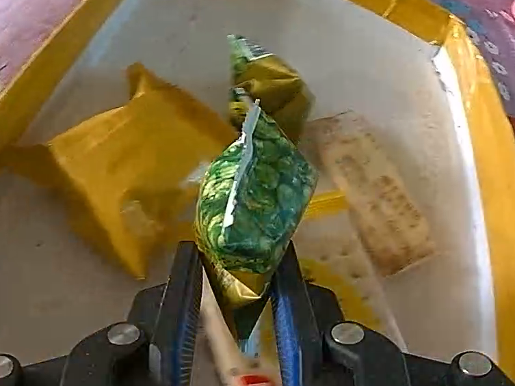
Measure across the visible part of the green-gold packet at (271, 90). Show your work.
True span ≈ 3.5 cm
Edge pixels: (230, 79), (311, 102)
Apparent span = sqrt((311 - 230)^2 + (102 - 79)^2) = 84 px
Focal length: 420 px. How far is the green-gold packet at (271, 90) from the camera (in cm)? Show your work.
Distance from the camera = focal length * true span / apparent span = 420 * 3.5 / 84 = 17.5 cm
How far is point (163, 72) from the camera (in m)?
0.207
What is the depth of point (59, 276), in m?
0.131
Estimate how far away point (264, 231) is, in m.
0.094
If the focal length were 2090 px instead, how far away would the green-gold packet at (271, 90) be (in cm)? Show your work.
Distance from the camera = focal length * true span / apparent span = 2090 * 3.5 / 84 = 87.1 cm
